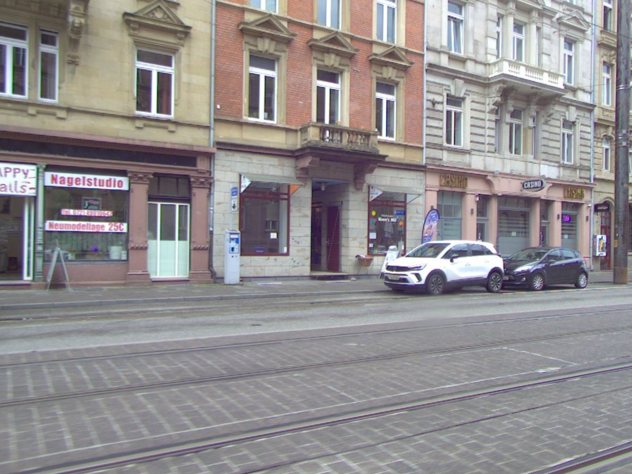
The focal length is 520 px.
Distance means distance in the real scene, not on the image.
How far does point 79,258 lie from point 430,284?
1008 centimetres

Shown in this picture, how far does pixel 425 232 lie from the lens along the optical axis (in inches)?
820

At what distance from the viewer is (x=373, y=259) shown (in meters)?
20.0

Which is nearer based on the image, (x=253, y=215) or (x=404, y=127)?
(x=404, y=127)

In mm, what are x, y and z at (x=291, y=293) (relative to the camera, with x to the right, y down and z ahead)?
(-694, 1484, 14347)

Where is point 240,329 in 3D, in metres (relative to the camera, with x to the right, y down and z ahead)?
(-1.24, 1.46, 8.52)

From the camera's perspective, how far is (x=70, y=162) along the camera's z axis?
1434 centimetres

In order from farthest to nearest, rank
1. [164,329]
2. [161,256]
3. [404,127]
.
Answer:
[404,127] > [161,256] > [164,329]

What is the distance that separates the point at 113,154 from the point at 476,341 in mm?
11681

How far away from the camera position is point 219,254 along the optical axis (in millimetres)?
16697

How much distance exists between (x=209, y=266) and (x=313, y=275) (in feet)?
12.7

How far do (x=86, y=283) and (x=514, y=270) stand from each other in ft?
43.9

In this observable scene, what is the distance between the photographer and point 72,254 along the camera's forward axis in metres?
14.8

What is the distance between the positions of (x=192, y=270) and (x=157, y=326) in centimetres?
756

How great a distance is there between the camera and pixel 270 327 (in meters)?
8.19

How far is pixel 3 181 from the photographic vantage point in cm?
1359

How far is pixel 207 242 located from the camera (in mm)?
16565

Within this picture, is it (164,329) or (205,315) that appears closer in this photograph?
(164,329)

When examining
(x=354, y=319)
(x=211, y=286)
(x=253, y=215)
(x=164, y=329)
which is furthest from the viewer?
(x=253, y=215)

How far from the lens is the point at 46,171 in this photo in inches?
556

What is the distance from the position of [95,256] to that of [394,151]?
11.6 metres

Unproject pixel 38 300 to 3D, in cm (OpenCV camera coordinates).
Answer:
(-620, 136, 1149)

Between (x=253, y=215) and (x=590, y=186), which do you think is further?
(x=590, y=186)
